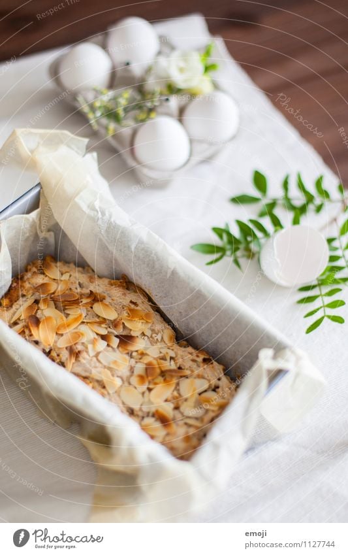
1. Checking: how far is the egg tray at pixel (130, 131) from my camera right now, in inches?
21
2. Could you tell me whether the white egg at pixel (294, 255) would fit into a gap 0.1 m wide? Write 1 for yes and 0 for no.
1
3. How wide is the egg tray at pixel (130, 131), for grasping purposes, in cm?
11
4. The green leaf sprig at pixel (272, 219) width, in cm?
9
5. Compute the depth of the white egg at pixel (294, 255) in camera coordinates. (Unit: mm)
488
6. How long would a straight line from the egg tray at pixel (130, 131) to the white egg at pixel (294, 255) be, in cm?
15
